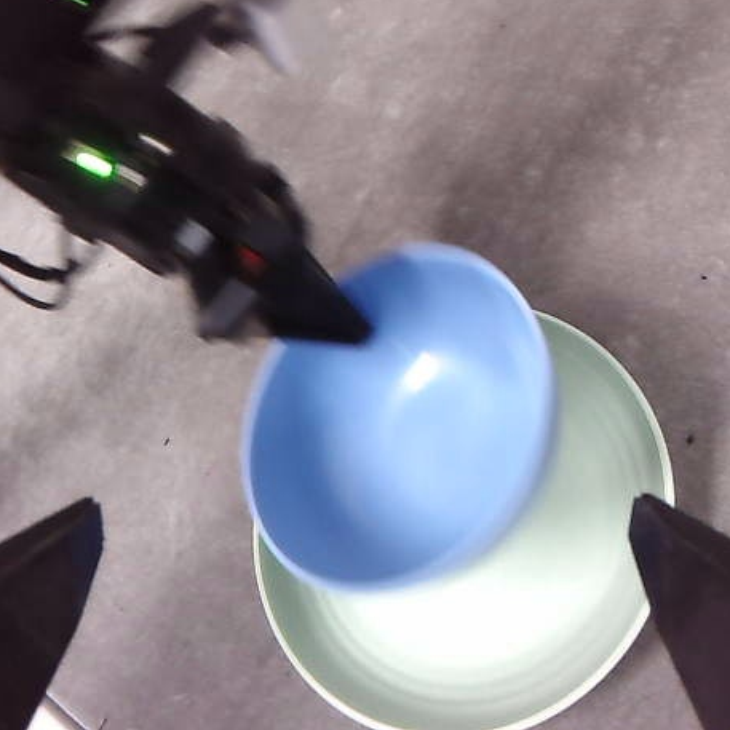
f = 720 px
Query: Up or down: where is the blue bowl at pixel [396, 451] in the image relative to the green plate at pixel [497, 644]?
Result: Up.
Query: Would the fingertips end up beyond the green plate at pixel [497, 644] if the gripper moved forward exactly 0.08 m? True or false?
Result: False.
Query: To narrow the gripper's gap from the green plate at pixel [497, 644], is a move to the left or to the right needed?
Result: Right.
